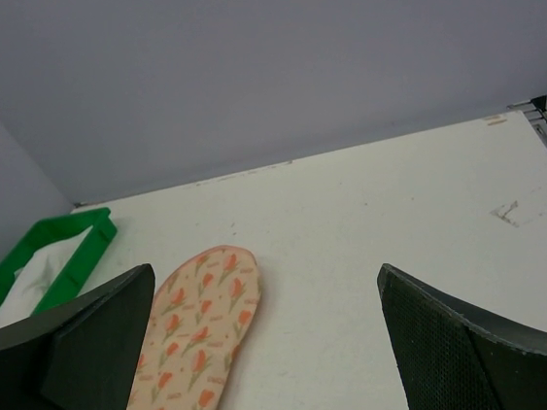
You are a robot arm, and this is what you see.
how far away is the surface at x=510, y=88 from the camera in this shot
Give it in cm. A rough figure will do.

I'd estimate 72cm.

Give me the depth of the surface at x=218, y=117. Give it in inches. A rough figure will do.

I'd estimate 34in.

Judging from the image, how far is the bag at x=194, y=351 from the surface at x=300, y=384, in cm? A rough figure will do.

Roughly 15cm in a straight line.

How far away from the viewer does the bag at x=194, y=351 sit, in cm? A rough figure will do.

Approximately 51cm.

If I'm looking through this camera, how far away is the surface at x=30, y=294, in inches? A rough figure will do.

Around 28in.

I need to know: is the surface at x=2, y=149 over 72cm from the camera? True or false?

true

